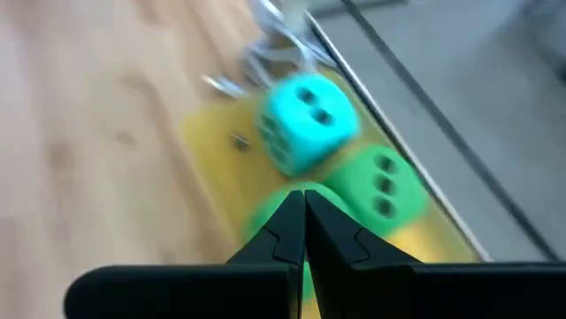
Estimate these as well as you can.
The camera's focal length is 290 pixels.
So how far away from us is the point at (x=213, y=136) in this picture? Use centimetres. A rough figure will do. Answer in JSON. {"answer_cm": 34}
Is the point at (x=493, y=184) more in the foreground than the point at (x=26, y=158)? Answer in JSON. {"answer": false}
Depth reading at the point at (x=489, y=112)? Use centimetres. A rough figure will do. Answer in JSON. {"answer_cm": 180}
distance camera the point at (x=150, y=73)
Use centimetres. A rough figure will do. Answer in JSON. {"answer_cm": 36}
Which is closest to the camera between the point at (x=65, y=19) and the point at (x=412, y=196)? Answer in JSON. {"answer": "point at (x=412, y=196)"}
